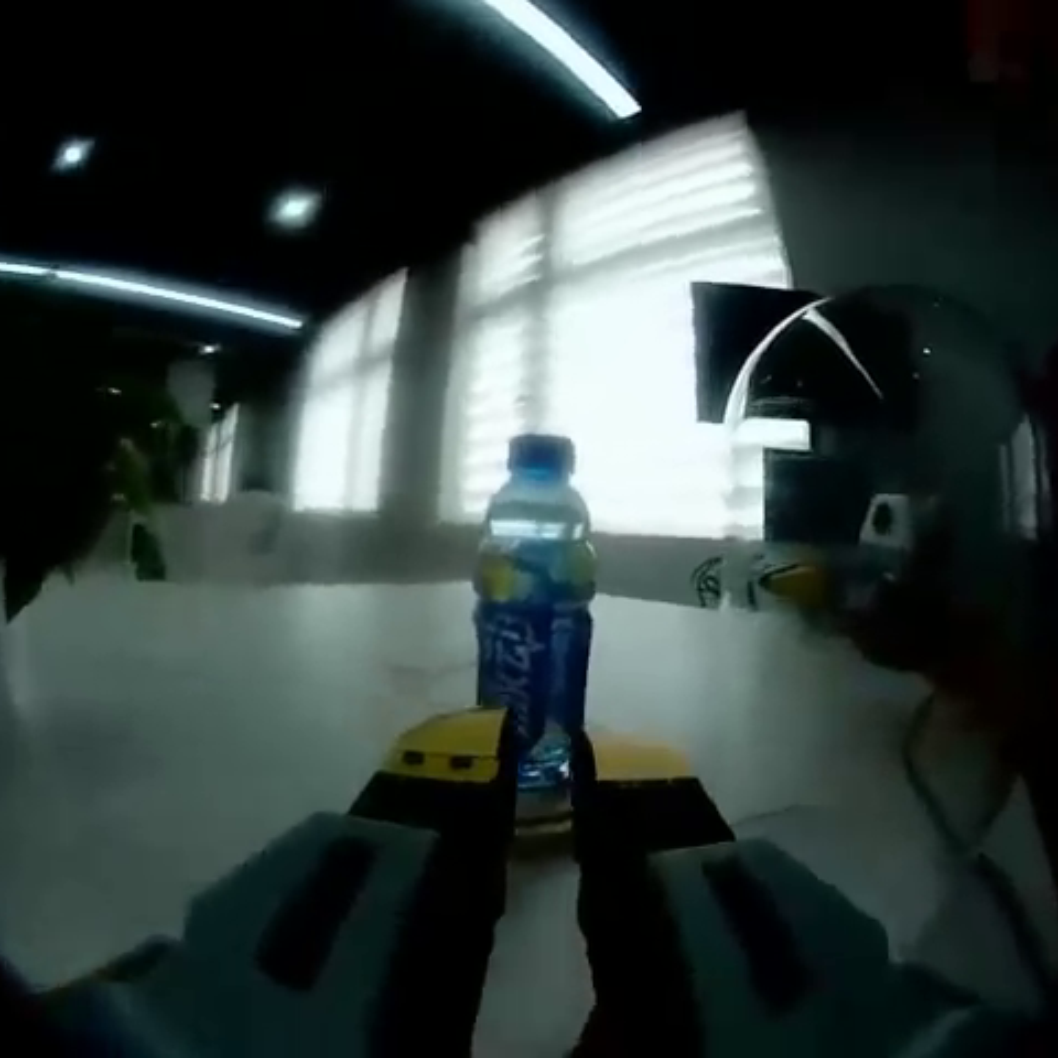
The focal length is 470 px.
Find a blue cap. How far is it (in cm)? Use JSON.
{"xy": [547, 452], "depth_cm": 26.7}
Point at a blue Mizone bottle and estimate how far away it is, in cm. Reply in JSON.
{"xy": [532, 583], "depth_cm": 24.5}
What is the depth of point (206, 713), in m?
0.278
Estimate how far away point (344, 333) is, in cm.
368.1
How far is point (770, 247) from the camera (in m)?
1.420
